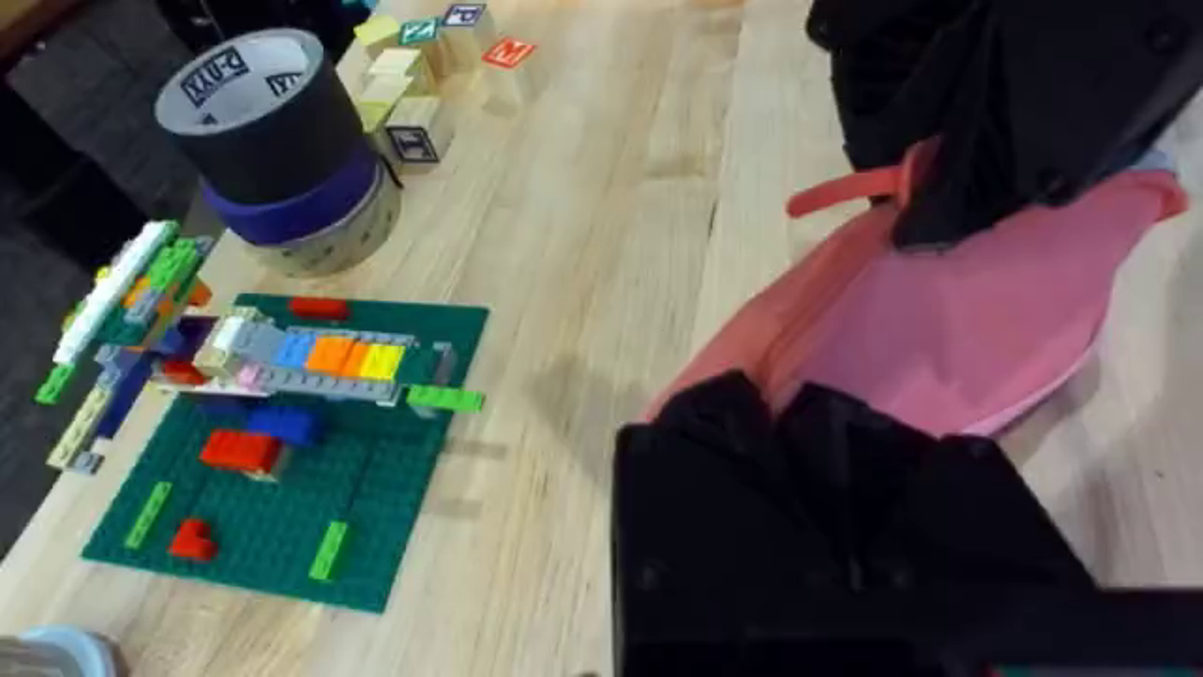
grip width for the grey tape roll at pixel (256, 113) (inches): 3.4
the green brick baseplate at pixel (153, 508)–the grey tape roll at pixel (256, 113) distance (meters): 0.198
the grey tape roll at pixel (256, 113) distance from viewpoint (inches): 13.4
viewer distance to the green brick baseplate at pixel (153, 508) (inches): 12.9
